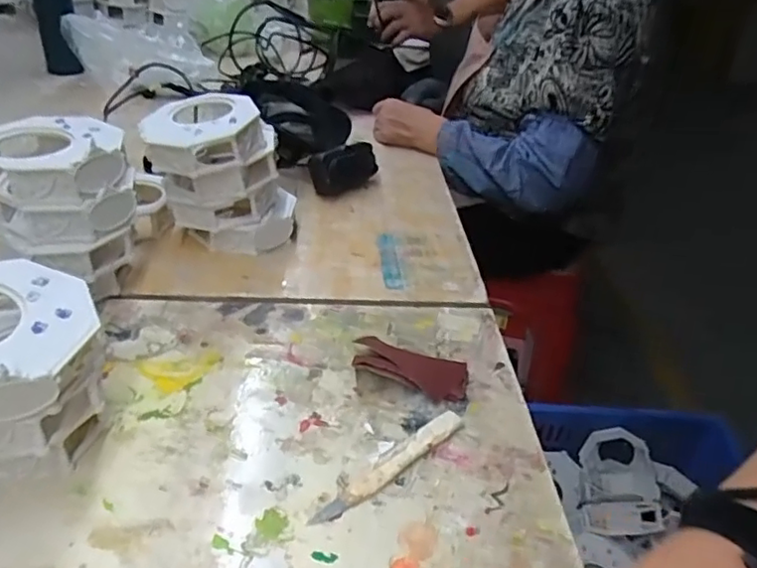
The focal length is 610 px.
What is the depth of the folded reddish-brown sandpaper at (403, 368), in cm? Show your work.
Edges: (354, 355), (467, 388)
Actual size ≈ 10.3 cm
Apparent size = √((467 - 354)² + (388 - 355)²) = 118 px
Distance = focal length × actual size / apparent size = 610 × 10.3 / 118 = 53.2 cm
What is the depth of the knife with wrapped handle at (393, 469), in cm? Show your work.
Edges: (311, 525), (455, 413)
Actual size ≈ 13.7 cm
Apparent size = √((455 - 311)² + (525 - 413)²) = 182 px
Distance = focal length × actual size / apparent size = 610 × 13.7 / 182 = 45.9 cm
